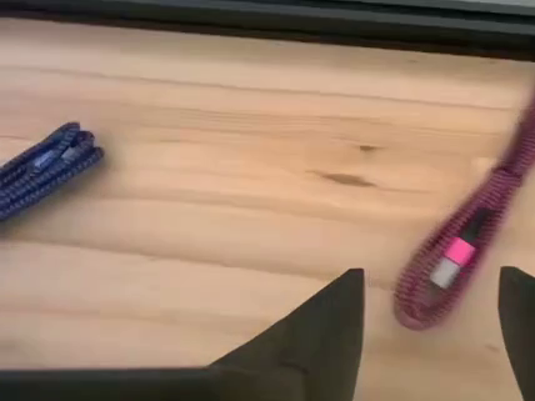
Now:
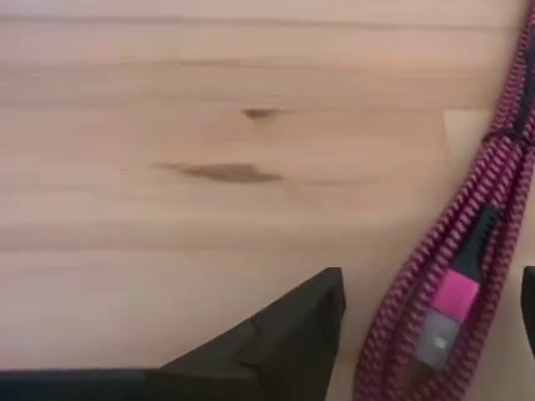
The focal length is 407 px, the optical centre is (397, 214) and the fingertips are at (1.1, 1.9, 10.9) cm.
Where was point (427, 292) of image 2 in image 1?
[440, 250]
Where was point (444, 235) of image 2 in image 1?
[456, 219]
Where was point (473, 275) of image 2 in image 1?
[471, 242]
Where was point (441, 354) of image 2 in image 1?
[446, 281]
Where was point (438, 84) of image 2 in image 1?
[470, 140]
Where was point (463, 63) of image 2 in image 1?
[489, 129]
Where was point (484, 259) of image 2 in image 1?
[478, 235]
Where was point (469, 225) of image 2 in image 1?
[472, 215]
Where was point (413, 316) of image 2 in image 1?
[430, 261]
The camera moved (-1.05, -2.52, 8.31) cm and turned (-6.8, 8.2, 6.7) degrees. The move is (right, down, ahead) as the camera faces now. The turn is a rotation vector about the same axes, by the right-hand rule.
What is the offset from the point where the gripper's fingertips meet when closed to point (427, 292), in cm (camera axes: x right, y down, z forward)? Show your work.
Match in image 1: (440, 250)
Lens distortion: small
Corrected for the turn = (440, 250) rotated by (6.8, -8.2, -6.7) degrees = (383, 200)
Parallax in y = 200 - 292 = -92 px
Pixels from centre = 200 - 214 = -14 px
Depth = (focal length × move down - pixels from centre × move ahead) / parallax = (407 × (-2.52) - (-14) × 8.31) / (-92) = (-1025.64 - (-116.34)) / (-92) = -909.3 / (-92) = 9.9 cm
Right of the camera = (x - centre x) × depth / focal length = (427 - 397) × 9.9 / 407 = 0.7 cm
Down from the camera = (y - centre y) × depth / focal length = (292 - 214) × 9.9 / 407 = 1.9 cm
From the fingertips = (right, down, depth) - fingertips = (0.7, 1.9, 9.9) - (1.1, 1.9, 10.9) = (-0.4, 0.0, -1.0) cm
Between the fingers? yes
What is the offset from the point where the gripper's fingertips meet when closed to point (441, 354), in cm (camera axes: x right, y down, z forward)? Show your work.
Match in image 1: (446, 281)
Lens distortion: small
Corrected for the turn = (446, 281) rotated by (6.8, -8.2, -6.7) degrees = (392, 229)
Parallax in y = 229 - 354 = -125 px
Pixels from centre = 229 - 214 = 15 px
Depth = (focal length × move down - pixels from centre × move ahead) / parallax = (407 × (-2.52) - 15 × 8.31) / (-125) = (-1025.64 - 124.65) / (-125) = -1150.29 / (-125) = 9.2 cm
Right of the camera = (x - centre x) × depth / focal length = (441 - 397) × 9.2 / 407 = 1.0 cm
Down from the camera = (y - centre y) × depth / focal length = (354 - 214) × 9.2 / 407 = 3.2 cm
From the fingertips = (right, down, depth) - fingertips = (1.0, 3.2, 9.2) - (1.1, 1.9, 10.9) = (-0.1, 1.3, -1.7) cm
Between the fingers? yes
